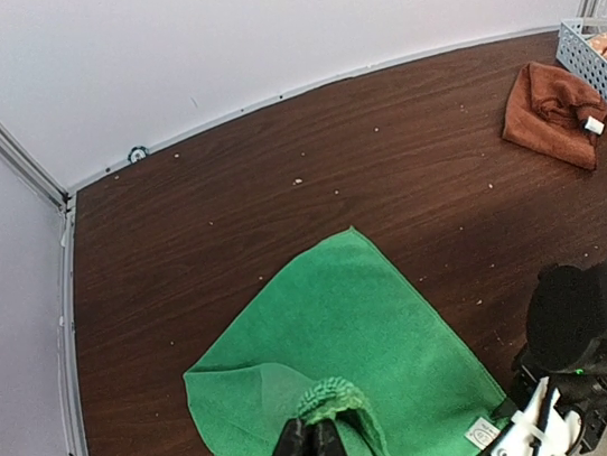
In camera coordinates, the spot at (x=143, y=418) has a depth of 0.364 m.
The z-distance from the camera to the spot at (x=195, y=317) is 0.421 m.
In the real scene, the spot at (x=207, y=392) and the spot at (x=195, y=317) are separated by 0.095 m, point to point.
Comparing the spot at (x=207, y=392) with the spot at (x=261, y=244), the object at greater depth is the spot at (x=261, y=244).
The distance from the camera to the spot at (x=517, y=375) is 0.242 m.
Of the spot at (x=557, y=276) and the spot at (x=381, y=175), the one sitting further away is the spot at (x=381, y=175).
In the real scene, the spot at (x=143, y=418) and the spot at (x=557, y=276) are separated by 0.418 m, point to point.
